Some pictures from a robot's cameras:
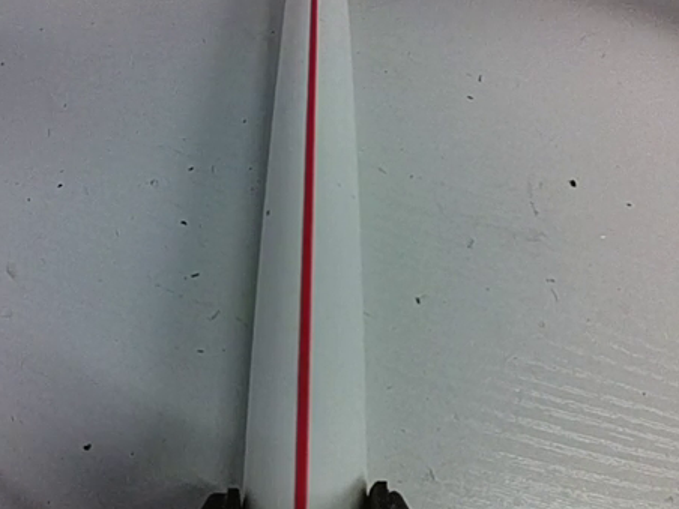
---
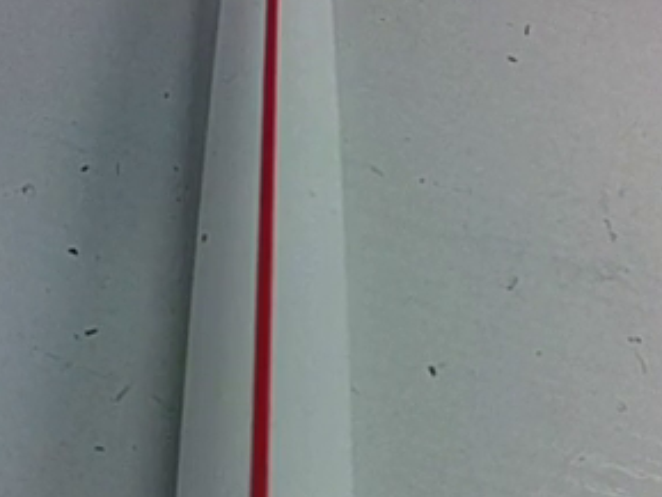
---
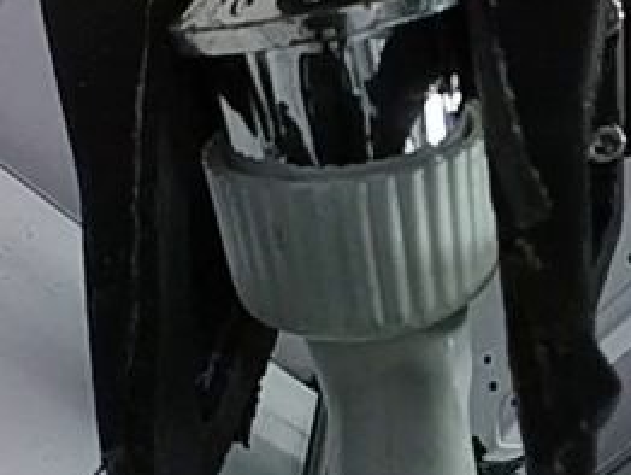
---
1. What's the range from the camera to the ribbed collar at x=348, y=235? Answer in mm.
92mm
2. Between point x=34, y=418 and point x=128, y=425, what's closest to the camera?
point x=128, y=425
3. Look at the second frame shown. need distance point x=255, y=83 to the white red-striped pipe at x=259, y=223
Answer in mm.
38mm
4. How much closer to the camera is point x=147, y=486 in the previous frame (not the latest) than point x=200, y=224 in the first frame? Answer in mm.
26mm
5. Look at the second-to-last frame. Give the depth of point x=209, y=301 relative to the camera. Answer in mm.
129mm
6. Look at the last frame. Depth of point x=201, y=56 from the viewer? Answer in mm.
99mm
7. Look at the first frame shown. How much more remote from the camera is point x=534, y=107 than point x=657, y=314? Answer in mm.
43mm
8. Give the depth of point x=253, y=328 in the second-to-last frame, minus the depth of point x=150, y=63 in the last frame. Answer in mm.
23mm
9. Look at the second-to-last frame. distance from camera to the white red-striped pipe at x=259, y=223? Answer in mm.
135mm
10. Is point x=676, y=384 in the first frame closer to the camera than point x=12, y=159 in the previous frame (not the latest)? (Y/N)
Y
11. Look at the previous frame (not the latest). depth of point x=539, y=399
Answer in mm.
123mm
